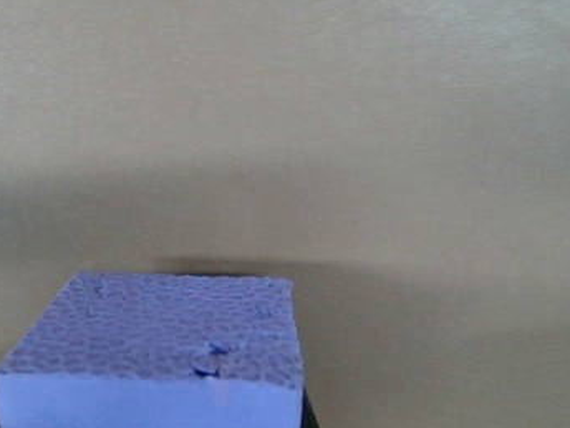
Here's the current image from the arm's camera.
(1) Next: the spot at pixel 52,107 or the purple block @ 153,410, which is closer to the camera?
Solution: The purple block @ 153,410 is nearer the lens.
(2) Next: the spot at pixel 140,286 or the spot at pixel 50,95, which is closer to the camera?
Solution: The spot at pixel 140,286 is nearer the lens.
(3) Next: the spot at pixel 163,369 or the spot at pixel 20,70, which is closer to the camera?
Solution: The spot at pixel 163,369 is nearer the lens.
